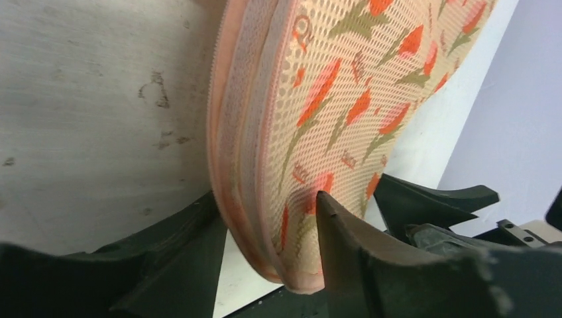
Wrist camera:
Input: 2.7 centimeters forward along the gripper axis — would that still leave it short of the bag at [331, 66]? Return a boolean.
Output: False
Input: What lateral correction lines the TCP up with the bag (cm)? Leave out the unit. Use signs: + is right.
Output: 2.5
